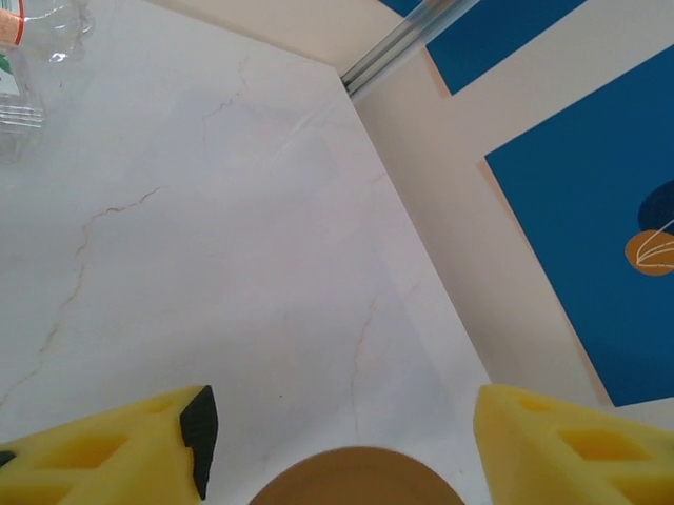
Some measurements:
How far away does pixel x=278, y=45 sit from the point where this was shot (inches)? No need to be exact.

about 23 in

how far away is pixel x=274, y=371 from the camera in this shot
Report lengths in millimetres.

about 339 mm

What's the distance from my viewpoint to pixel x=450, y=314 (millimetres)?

about 614 mm

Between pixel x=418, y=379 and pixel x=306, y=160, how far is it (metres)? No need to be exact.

about 0.29 m

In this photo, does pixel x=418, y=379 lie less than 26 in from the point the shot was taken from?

yes

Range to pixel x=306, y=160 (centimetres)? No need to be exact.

about 51 cm

